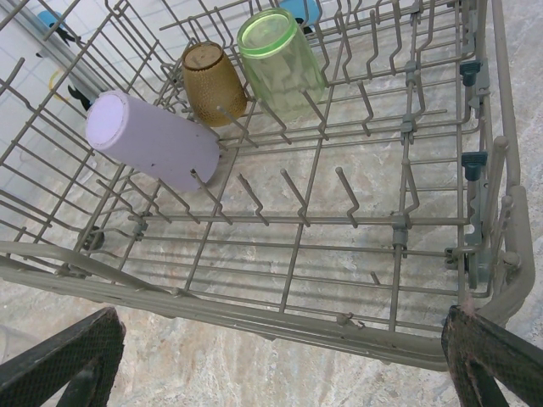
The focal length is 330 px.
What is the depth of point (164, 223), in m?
0.44
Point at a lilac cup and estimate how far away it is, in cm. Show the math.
Location: (153, 140)
Edges: (89, 110), (215, 170)
Size in the image = sqrt((215 - 89)**2 + (170 - 110)**2) = 140 px
Physical size ~ 14.8 cm
Depth = focal length * physical size / size in the image = 330 * 14.8 / 140 = 34.9 cm
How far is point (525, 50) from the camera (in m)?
0.35
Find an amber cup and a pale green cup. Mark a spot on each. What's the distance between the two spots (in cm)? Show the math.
Amber cup: pixel (214, 80), depth ~ 37.7 cm
Pale green cup: pixel (282, 59), depth ~ 33.0 cm
Offset across the image ~ 7.6 cm
Depth offset = 37.7 - 33.0 = 4.7 cm
Distance = sqrt(offset across the image**2 + depth offset**2) = sqrt(7.6**2 + 4.7**2) = 8.9 cm
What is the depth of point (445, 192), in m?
0.31
